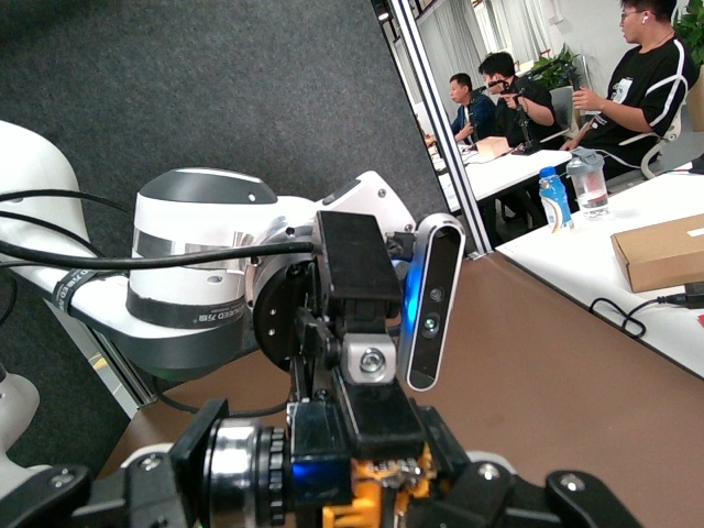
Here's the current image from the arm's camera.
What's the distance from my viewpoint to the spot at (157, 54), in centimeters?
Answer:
115.6 cm
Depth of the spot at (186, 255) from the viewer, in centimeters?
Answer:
23.1 cm
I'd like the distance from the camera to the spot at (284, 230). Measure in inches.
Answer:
9.8 in
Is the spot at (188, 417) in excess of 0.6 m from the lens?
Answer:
yep
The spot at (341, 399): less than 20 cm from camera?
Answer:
yep
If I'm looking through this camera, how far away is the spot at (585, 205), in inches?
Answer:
49.7 in
